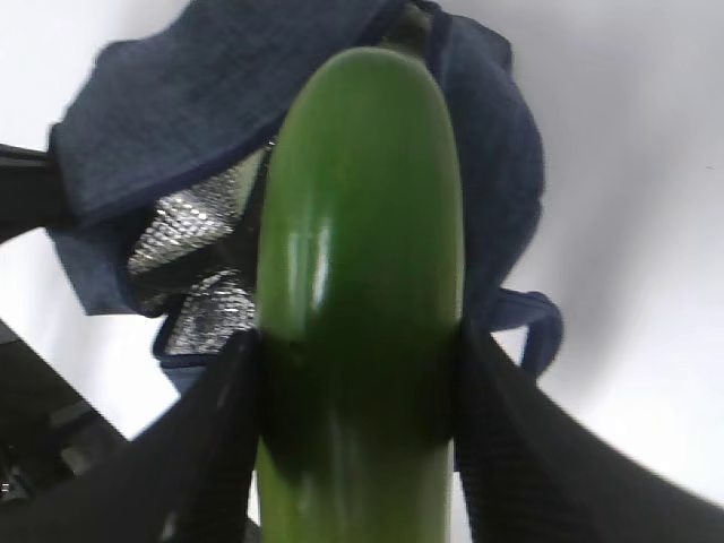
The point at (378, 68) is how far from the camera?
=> 0.110 m
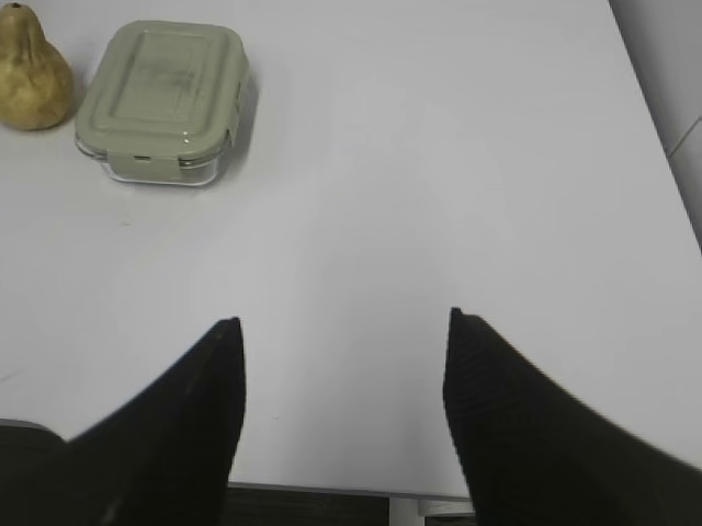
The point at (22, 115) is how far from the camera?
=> 0.401 m
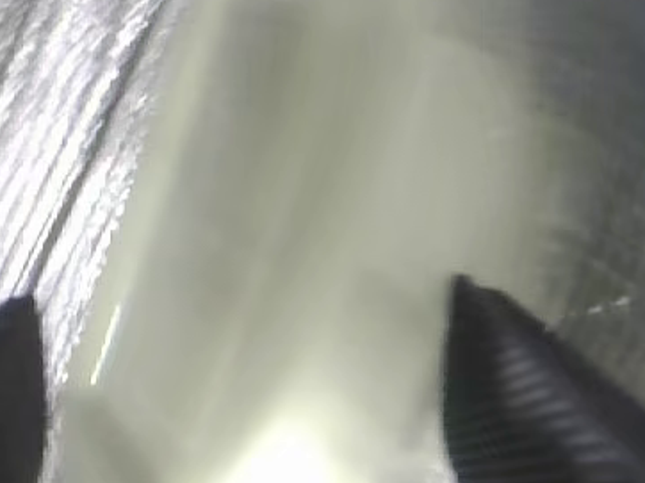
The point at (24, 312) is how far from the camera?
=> 0.108 m
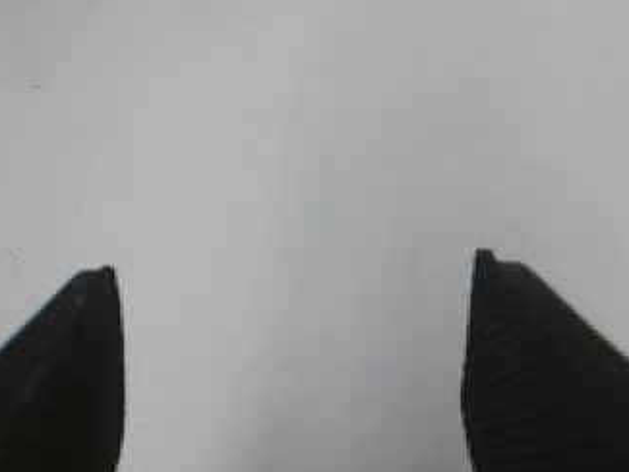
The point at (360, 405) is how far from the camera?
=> 0.335 m
